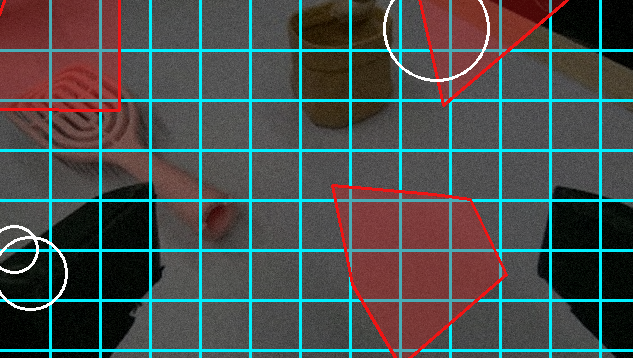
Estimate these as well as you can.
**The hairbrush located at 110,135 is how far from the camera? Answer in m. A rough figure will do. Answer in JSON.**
{"result_m": 0.28}

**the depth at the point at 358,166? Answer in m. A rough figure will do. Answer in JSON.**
{"result_m": 0.30}

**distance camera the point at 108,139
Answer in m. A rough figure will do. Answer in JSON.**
{"result_m": 0.28}

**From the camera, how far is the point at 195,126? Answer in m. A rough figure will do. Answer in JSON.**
{"result_m": 0.32}

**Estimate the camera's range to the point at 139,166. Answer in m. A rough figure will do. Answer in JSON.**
{"result_m": 0.26}

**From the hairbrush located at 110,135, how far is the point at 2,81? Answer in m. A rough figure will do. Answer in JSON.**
{"result_m": 0.18}

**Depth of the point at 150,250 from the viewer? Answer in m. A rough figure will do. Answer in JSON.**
{"result_m": 0.08}

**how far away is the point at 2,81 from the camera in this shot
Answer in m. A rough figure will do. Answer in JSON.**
{"result_m": 0.36}

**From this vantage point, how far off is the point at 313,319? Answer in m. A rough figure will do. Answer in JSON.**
{"result_m": 0.23}

